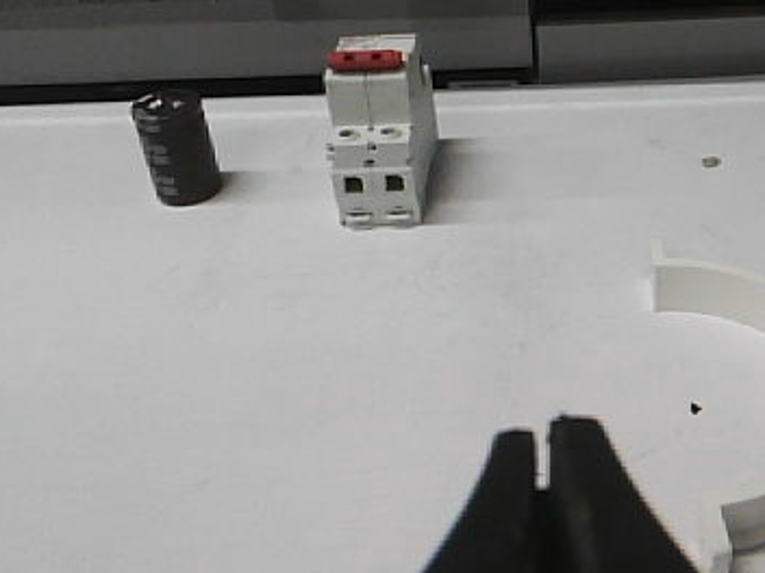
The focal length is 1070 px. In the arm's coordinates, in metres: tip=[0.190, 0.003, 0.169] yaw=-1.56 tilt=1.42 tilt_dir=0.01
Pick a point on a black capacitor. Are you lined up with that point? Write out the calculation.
Black capacitor: at (170, 122)
Spot straight below the gripper: below the image
Error right in the image ≈ -0.170 m
Error up in the image ≈ 0.341 m
Image right, in the arm's axes = (cos(yaw), sin(yaw)) = (cos(-1.56), sin(-1.56)) = (0.011, -1.000)
Image up, in the arm's axes = (-sin(yaw), cos(yaw)) = (1.000, 0.011)
Move = error right * image right + error up * image up = -0.170 * (0.011, -1.000) + 0.341 * (1.000, 0.011) = (0.339, 0.174) m
Target = tip + move = (0.190, 0.003) + (0.339, 0.174) = (0.529, 0.177) m
Distance to move = sqrt(0.339^2 + 0.174^2) = 0.381 m
Lined up (within 0.02 m)? 0.381 >= 0.02, so no
